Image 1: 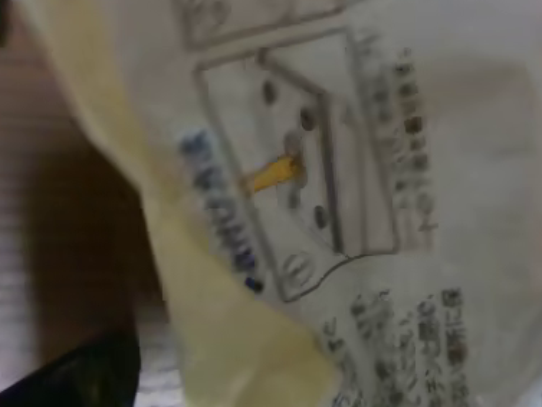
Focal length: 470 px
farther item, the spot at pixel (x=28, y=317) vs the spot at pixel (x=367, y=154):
The spot at pixel (x=28, y=317).
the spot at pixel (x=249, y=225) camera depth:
6.2 cm.
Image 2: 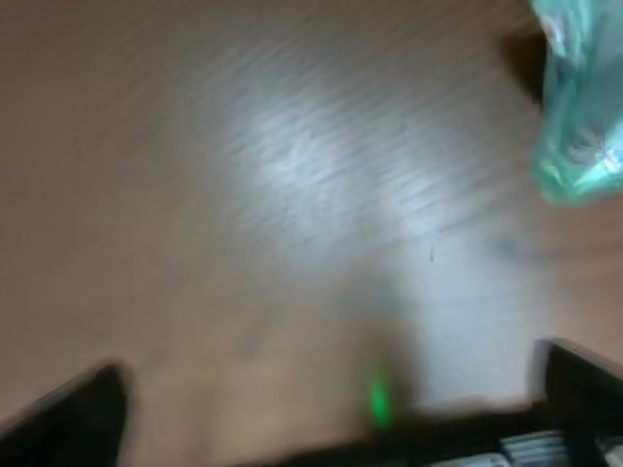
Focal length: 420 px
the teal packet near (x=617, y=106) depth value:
11.1 cm.
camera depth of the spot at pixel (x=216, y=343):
27.3 cm.
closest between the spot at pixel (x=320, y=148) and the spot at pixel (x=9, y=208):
The spot at pixel (x=320, y=148).
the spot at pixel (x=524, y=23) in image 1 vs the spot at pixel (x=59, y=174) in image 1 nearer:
The spot at pixel (x=524, y=23) in image 1.
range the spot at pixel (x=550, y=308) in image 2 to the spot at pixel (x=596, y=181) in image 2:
14.4 cm.
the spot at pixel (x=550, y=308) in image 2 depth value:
24.0 cm.
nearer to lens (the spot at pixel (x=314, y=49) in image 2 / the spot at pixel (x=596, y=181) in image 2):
The spot at pixel (x=596, y=181) in image 2.
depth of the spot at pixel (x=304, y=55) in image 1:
5.6 cm.
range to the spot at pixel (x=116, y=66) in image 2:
15.1 cm.
